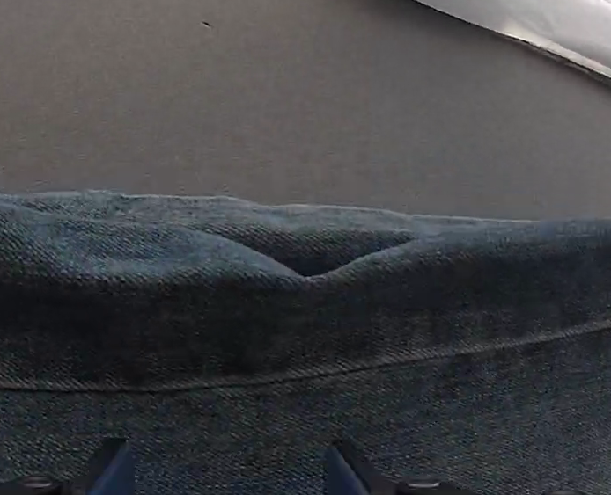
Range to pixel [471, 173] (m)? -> 0.289 metres
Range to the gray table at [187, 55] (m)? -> 0.287 metres
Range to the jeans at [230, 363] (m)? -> 0.181 metres
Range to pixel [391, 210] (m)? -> 0.261 metres
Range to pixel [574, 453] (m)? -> 0.206 metres
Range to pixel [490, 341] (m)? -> 0.215 metres
